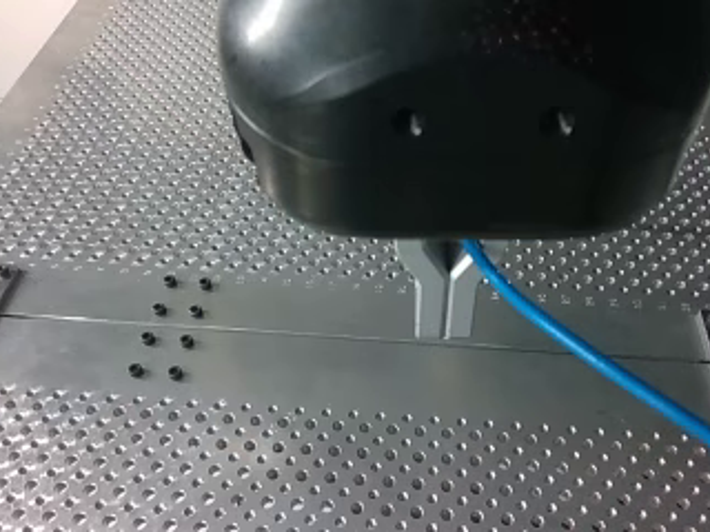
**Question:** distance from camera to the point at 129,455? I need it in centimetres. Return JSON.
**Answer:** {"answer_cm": 47.9}

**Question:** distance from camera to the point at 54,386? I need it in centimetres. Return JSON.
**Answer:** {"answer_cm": 51.9}

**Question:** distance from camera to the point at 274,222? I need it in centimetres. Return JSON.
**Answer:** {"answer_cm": 63.5}

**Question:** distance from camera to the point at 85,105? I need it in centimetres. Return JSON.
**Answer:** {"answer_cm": 76.3}

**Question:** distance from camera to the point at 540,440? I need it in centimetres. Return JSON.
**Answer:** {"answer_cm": 47.7}

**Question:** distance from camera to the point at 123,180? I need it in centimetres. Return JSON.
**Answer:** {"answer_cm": 67.8}

